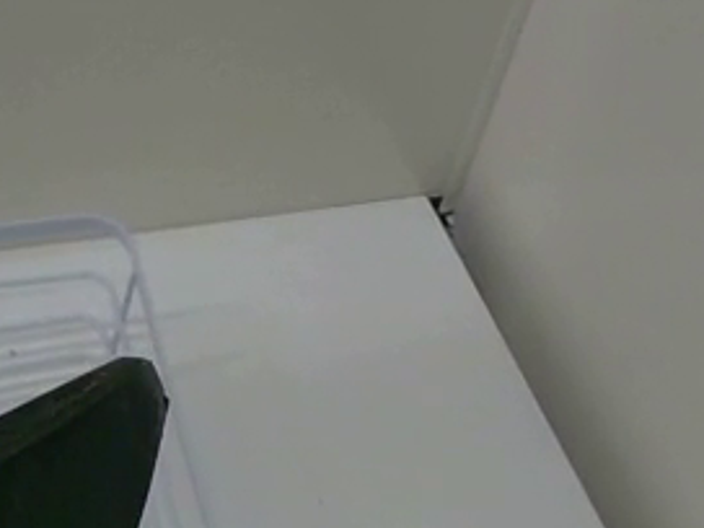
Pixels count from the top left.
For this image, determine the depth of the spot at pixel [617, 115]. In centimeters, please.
roughly 56.2 centimeters
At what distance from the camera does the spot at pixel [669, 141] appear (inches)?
roughly 20.6 inches
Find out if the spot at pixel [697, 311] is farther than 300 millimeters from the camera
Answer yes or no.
yes
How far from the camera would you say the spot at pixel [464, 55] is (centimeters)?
roughly 64.0 centimeters
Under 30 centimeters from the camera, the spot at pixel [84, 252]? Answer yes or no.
no
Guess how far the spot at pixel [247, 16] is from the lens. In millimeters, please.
roughly 559 millimeters
